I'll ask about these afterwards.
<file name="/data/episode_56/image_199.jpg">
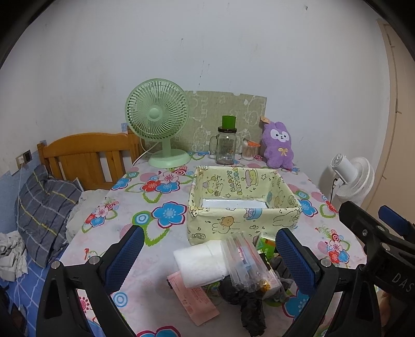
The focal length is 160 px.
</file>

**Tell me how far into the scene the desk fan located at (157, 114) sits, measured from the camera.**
43.7 centimeters

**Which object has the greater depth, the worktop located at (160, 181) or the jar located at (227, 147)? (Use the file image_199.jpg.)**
the jar

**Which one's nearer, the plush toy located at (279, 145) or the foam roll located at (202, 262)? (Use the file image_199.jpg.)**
the foam roll

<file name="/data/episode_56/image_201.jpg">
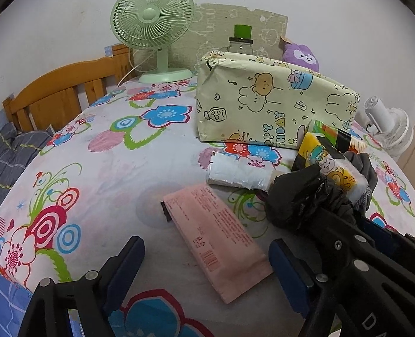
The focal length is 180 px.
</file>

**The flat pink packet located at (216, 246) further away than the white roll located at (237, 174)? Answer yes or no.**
no

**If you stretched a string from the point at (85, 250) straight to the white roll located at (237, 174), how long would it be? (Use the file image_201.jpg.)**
13.6 centimeters

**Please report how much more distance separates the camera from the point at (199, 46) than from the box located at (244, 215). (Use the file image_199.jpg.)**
25.8 centimeters

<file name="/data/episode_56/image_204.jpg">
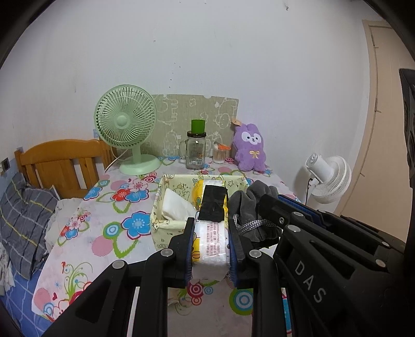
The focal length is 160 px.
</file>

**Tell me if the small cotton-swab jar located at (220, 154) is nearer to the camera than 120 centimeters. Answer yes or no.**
yes

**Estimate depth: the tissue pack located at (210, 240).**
9.2 centimeters

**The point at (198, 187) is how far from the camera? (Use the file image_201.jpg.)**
14.7 centimeters

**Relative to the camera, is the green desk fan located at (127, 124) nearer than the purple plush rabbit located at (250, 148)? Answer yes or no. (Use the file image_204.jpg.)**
yes

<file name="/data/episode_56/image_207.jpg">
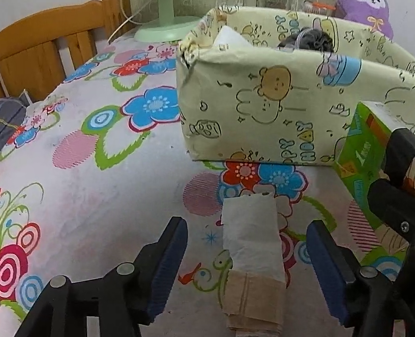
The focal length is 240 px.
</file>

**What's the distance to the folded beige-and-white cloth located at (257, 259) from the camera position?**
12.6 centimeters

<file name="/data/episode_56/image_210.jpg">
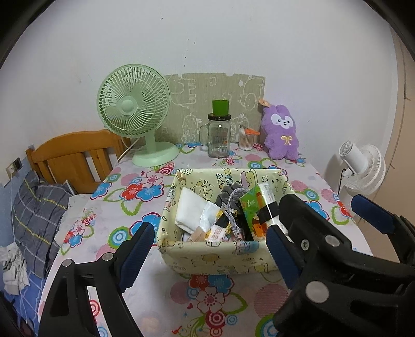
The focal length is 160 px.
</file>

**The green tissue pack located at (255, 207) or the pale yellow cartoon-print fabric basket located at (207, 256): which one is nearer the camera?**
the pale yellow cartoon-print fabric basket

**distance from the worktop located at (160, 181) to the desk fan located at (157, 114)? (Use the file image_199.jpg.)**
21.1 centimeters

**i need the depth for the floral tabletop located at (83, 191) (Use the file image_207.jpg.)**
19.1 centimeters

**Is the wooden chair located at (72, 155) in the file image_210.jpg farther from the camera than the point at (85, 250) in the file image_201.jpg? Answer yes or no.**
yes

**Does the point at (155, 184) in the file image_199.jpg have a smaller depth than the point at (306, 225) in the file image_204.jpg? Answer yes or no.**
no

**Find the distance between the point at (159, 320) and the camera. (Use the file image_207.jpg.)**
12.0 centimeters

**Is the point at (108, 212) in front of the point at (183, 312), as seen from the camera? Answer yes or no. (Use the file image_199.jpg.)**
no

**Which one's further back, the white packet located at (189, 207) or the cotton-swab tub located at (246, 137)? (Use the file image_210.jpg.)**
the cotton-swab tub

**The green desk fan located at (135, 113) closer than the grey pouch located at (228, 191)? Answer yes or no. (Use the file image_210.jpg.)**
no

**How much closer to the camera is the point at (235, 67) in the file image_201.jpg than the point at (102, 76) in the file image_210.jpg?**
29.0 centimeters

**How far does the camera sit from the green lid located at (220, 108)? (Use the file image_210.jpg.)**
44.3 centimeters

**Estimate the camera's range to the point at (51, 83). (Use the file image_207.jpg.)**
71.8 centimeters

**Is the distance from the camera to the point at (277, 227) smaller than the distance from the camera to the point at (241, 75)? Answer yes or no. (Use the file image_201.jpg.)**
yes

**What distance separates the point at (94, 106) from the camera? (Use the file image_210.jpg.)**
50.6 centimeters

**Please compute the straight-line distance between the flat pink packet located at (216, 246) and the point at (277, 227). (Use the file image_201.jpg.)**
5.2 centimeters

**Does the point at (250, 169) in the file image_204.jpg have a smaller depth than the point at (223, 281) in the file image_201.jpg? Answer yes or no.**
no

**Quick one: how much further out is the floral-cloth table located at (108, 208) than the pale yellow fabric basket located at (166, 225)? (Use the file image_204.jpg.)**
14.6 centimeters

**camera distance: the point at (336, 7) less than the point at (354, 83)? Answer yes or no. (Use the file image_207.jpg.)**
no

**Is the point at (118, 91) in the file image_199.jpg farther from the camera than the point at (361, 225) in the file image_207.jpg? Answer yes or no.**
yes

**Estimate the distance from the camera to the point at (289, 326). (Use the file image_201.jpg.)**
6.9 centimeters

